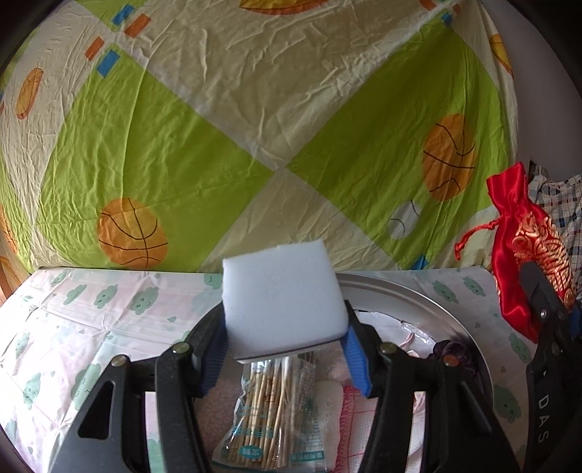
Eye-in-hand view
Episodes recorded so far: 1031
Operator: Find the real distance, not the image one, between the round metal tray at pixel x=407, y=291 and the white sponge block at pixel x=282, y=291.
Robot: Going straight from the round metal tray at pixel x=407, y=291 to the white sponge block at pixel x=282, y=291 covers 0.190 metres.
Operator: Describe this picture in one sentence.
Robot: A black gripper holds a white block above a round metal basin of small items on a table, with a patterned green and cream cloth hanging behind it.
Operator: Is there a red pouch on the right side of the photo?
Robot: Yes, there is.
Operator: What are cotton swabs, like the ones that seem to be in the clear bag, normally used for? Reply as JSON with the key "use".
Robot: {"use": "cleaning small areas or applying liquids and creams"}
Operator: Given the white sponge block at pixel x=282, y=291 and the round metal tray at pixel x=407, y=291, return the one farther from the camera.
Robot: Comparing the round metal tray at pixel x=407, y=291 and the white sponge block at pixel x=282, y=291, the more distant object is the round metal tray.
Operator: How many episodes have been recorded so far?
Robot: So far, 1031 episodes have been recorded.
